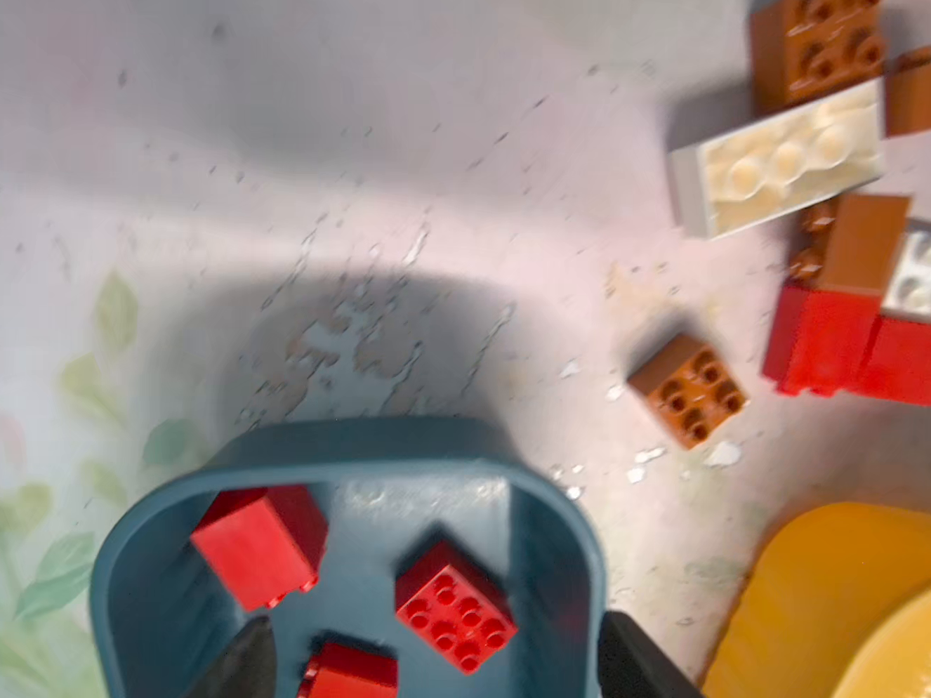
the cream curved plastic brick at (x=783, y=163) breadth: 3.3 centimetres
the small red lego at (x=450, y=602) length estimate: 5.2 centimetres
camera range to the small red lego at (x=450, y=602): 20.3 centimetres
the cream curved plastic brick at (x=783, y=163) range from camera: 17.0 centimetres
